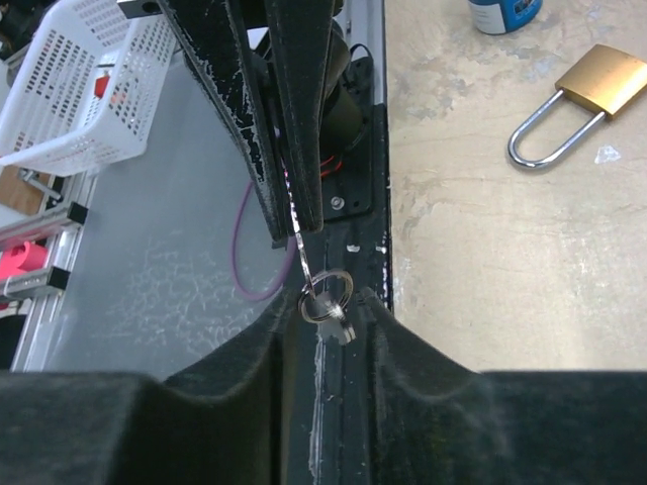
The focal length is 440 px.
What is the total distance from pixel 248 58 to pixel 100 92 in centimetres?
78.4

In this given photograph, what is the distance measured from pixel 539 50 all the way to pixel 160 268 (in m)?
0.478

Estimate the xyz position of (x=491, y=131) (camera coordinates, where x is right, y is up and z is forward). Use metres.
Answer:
(0.151, 0.099, 0.391)

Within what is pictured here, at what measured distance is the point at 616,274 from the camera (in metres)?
0.298

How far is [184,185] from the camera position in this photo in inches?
23.38

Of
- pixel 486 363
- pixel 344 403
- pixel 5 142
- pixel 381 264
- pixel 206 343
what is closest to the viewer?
pixel 486 363

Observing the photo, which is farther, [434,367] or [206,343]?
[206,343]

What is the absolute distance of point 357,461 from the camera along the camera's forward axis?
0.336m

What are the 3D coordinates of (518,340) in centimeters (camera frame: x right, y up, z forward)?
(14.1, -7.1, 31.5)

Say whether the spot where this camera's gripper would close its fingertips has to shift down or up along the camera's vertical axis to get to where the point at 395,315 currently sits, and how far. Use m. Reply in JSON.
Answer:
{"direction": "down", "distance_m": 0.045}

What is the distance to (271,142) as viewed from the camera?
0.131 meters

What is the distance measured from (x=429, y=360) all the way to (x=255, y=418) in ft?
0.113

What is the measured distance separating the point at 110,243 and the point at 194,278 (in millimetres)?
204

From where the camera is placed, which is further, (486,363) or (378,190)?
(378,190)

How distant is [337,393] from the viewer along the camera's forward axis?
1.200 ft

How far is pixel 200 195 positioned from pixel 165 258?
0.299 ft

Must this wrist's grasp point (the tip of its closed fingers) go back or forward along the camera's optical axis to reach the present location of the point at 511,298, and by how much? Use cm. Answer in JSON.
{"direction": "forward", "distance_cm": 17.9}

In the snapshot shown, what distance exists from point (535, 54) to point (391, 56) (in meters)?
0.156

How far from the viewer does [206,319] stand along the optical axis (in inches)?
18.73

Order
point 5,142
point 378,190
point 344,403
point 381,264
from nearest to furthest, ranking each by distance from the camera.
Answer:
point 344,403, point 381,264, point 378,190, point 5,142

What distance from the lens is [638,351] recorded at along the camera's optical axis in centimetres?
27.5

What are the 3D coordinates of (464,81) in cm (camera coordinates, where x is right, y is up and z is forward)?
(13.8, 15.7, 42.8)

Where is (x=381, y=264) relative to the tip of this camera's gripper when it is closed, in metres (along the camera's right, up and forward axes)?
(0.051, -0.002, 0.246)

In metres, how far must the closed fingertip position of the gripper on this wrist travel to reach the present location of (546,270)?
0.239

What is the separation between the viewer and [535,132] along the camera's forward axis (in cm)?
36.9

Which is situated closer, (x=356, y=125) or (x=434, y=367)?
(x=434, y=367)

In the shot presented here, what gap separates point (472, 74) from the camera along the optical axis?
1.397 ft
